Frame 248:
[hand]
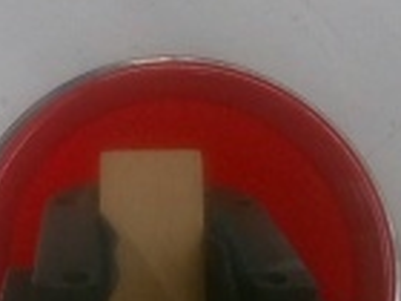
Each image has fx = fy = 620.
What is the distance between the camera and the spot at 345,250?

0.118m

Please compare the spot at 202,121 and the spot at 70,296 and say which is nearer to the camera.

the spot at 70,296

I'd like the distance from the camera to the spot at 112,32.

0.138m

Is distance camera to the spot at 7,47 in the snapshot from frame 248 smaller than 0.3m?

yes

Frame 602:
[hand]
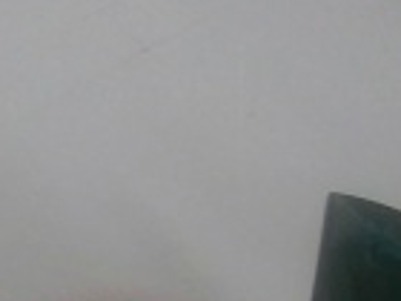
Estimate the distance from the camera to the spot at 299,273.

0.225m

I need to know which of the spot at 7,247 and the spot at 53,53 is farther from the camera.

the spot at 53,53

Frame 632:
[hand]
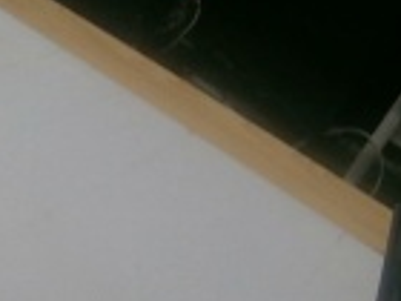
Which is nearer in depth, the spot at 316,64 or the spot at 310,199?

the spot at 310,199

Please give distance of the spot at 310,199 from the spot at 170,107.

0.127m

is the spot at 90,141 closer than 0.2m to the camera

no

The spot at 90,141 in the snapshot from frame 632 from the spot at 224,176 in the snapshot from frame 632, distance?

0.090m

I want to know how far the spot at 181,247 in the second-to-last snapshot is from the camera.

0.216m

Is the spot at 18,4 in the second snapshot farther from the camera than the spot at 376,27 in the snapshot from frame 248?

yes

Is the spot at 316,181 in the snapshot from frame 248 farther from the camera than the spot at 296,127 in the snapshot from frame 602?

no

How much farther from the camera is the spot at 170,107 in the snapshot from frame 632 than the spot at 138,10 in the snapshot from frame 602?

0.203m

